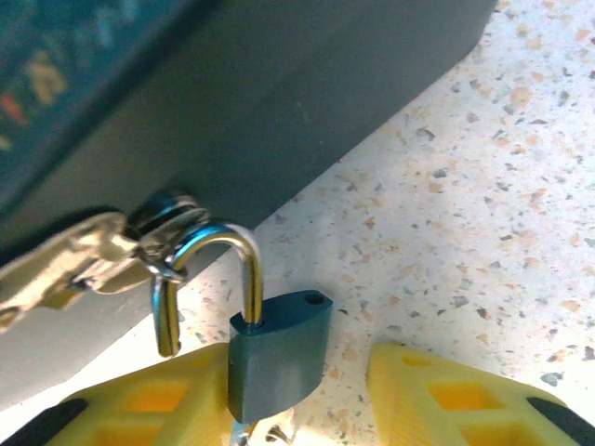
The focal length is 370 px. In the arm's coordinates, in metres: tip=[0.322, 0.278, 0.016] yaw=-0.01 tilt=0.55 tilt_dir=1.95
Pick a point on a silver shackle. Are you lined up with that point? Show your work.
Silver shackle: at (253, 288)
Where the gripper would land: (304, 361)
Offset right in the image ≈ -0.006 m
Offset up in the image ≈ 0.021 m
Image right, in the arm's axes = (cos(yaw), sin(yaw)) = (cos(-0.01), sin(-0.01)) = (1.000, -0.010)
Image up, in the arm's axes = (-sin(yaw), cos(yaw)) = (0.010, 1.000)
Move = offset right * image right + offset up * image up = -0.006 * (1.000, -0.010) + 0.021 * (0.010, 1.000) = (-0.006, 0.021) m
Target = tip + move = (0.322, 0.278) + (-0.006, 0.021) = (0.316, 0.299) m
Length of the move = sqrt((-0.006)^2 + 0.021^2) = 0.022 m
Lined up (within 0.02 m)? 0.022 >= 0.02, so no
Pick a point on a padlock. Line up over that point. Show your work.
Padlock: at (279, 358)
Where the gripper would land: (304, 361)
Offset right in the image ≈ -0.002 m
Offset up in the image ≈ 0.005 m
Image right, in the arm's axes = (cos(yaw), sin(yaw)) = (cos(-0.01), sin(-0.01)) = (1.000, -0.010)
Image up, in the arm's axes = (-sin(yaw), cos(yaw)) = (0.010, 1.000)
Move = offset right * image right + offset up * image up = -0.002 * (1.000, -0.010) + 0.005 * (0.010, 1.000) = (-0.002, 0.005) m
Target = tip + move = (0.322, 0.278) + (-0.002, 0.005) = (0.320, 0.283) m
Length of the move = sqrt((-0.002)^2 + 0.005^2) = 0.005 m
Lined up already (within 0.02 m)? 0.005 < 0.02, so yes
